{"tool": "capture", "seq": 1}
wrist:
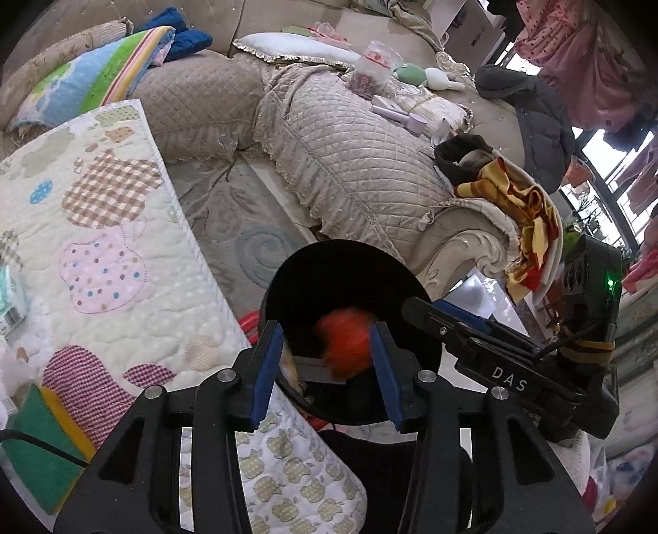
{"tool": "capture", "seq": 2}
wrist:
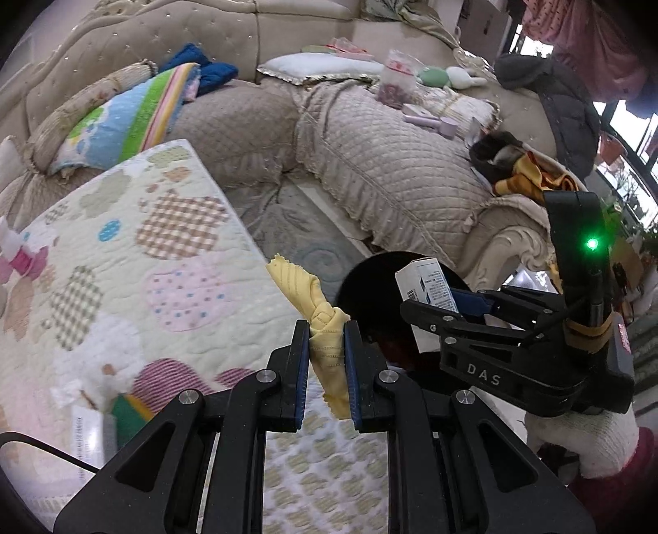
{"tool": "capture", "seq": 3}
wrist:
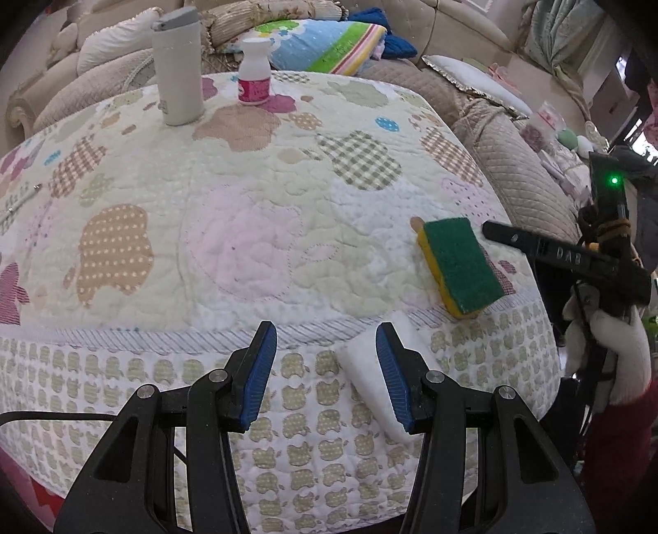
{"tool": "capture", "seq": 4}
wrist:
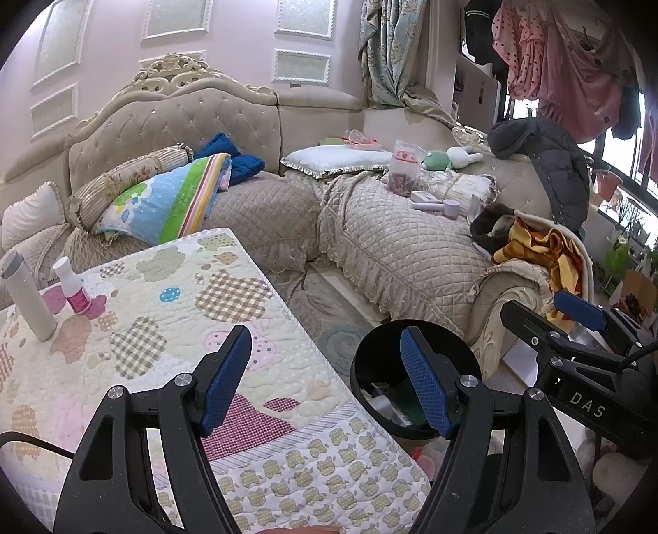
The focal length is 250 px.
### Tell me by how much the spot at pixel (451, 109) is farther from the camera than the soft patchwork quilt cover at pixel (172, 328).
46.9 inches

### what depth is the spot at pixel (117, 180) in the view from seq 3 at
8.4 inches

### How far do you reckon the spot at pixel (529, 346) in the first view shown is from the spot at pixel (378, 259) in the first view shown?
7.9 inches

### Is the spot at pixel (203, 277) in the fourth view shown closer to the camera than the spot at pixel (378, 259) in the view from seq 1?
No

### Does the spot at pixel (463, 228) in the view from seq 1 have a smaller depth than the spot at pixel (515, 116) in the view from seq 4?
Yes

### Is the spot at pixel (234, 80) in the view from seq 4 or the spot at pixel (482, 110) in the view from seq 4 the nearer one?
The spot at pixel (234, 80) in the view from seq 4

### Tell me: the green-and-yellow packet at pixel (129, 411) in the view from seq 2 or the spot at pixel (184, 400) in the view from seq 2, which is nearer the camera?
The spot at pixel (184, 400) in the view from seq 2

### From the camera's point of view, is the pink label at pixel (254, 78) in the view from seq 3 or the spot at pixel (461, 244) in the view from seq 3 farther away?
The pink label at pixel (254, 78) in the view from seq 3

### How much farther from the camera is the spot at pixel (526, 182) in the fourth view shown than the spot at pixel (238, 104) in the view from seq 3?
22.6 inches

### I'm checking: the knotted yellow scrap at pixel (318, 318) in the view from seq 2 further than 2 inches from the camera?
Yes

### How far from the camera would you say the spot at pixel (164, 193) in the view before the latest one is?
8.6 inches

